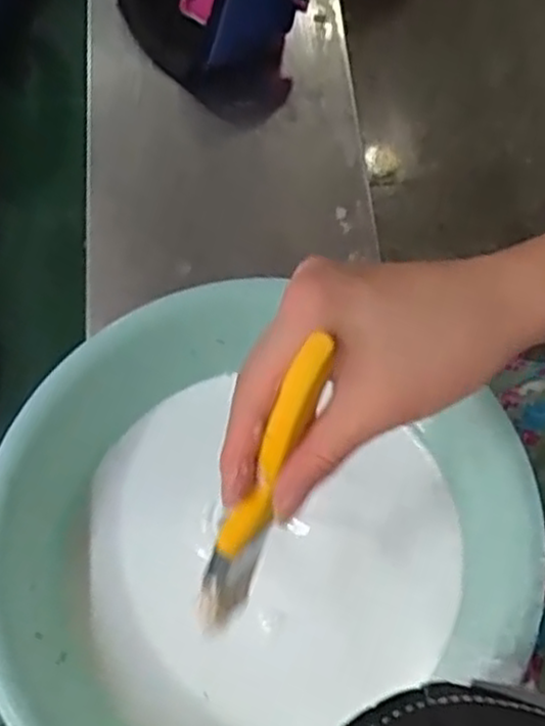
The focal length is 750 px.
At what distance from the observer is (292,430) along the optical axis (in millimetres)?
284

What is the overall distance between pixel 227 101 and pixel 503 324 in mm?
481

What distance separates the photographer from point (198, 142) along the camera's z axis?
2.149 ft

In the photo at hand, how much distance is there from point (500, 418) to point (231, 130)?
372mm

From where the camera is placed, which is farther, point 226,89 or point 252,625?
point 226,89

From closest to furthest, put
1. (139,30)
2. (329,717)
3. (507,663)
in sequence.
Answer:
(507,663) < (329,717) < (139,30)

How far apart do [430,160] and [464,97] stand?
146mm

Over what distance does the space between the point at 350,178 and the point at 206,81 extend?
0.157 meters

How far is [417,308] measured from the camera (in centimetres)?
26.9

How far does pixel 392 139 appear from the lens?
1601 millimetres

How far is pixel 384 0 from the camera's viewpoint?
146.0 cm

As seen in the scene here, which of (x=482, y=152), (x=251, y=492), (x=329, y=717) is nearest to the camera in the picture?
(x=251, y=492)

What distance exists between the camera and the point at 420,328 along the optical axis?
0.270 meters

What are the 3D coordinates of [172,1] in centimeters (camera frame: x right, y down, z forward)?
(-9.2, -33.4, 71.3)

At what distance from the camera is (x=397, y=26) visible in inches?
58.20

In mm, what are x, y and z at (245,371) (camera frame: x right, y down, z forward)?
(-10, 3, 285)

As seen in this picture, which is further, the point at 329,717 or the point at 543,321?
the point at 329,717

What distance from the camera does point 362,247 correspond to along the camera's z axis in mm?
627

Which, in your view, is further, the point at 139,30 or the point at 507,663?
the point at 139,30

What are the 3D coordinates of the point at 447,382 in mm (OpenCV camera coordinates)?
(65, 7, 278)

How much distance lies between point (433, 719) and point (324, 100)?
52.8 centimetres

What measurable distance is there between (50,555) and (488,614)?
264 millimetres

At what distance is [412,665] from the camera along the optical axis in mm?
460
